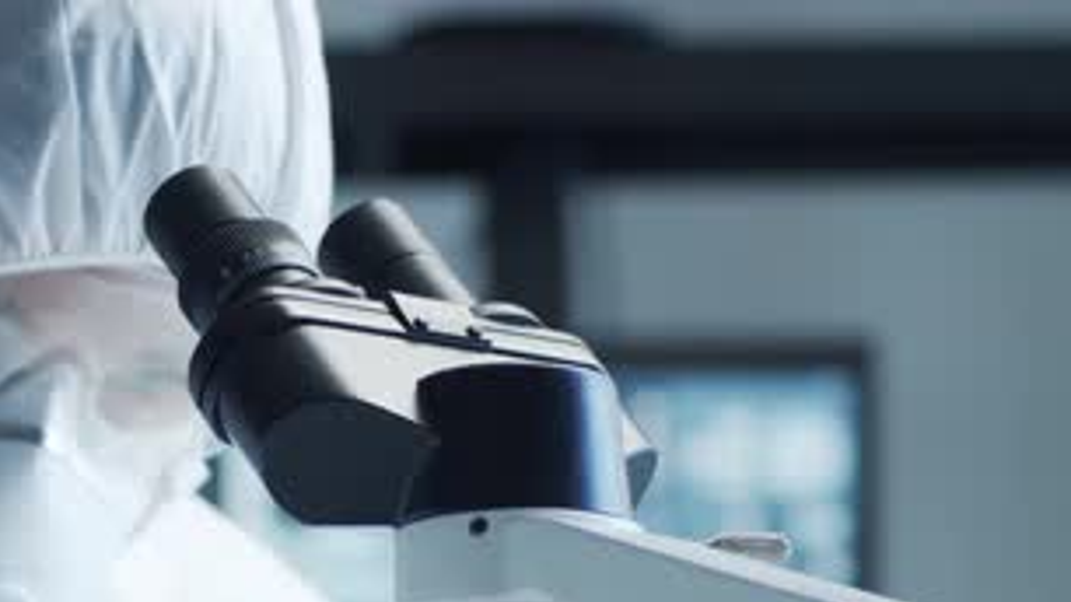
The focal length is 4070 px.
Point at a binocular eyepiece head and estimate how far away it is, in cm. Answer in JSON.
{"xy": [274, 253], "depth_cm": 90.9}
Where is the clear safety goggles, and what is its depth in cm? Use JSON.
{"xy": [36, 334], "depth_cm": 114.2}
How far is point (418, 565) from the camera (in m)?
0.879
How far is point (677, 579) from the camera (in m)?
0.835
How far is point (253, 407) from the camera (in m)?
0.873
